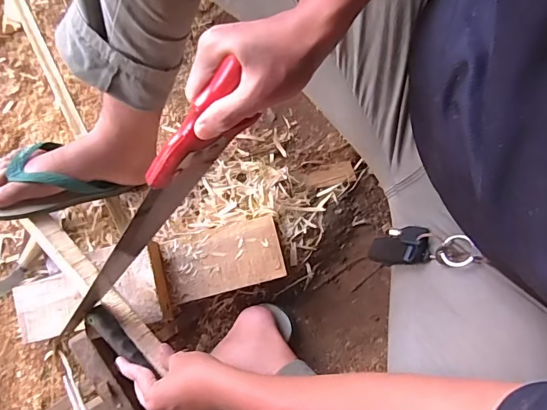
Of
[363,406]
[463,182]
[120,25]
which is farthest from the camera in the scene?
[120,25]

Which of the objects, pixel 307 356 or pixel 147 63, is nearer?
pixel 147 63

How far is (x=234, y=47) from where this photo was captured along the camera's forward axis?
0.32m

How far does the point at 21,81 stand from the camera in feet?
2.44

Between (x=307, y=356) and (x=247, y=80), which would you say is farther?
(x=307, y=356)

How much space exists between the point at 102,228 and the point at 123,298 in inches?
6.09

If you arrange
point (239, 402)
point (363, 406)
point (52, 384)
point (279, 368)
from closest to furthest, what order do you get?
point (363, 406) < point (239, 402) < point (279, 368) < point (52, 384)

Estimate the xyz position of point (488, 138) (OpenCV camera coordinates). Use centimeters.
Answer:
(13.2, -4.1, 26.7)

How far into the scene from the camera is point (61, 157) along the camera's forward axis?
599 millimetres

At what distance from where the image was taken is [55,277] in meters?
0.65

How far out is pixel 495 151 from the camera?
263 millimetres

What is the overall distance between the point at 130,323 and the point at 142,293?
0.137 feet

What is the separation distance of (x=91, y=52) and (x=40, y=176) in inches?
7.09

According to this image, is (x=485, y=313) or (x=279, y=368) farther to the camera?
(x=279, y=368)

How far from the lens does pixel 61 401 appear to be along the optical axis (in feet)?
2.12

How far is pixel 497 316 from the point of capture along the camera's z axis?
38.0cm

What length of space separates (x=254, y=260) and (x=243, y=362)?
0.473ft

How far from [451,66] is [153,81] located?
386 millimetres

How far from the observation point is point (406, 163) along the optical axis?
448 mm

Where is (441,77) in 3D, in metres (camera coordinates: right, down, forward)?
(0.120, -0.091, 0.309)

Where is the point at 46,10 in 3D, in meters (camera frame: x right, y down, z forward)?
(-0.405, -0.348, 0.776)

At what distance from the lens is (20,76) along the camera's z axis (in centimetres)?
74.4

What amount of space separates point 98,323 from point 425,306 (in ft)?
1.27
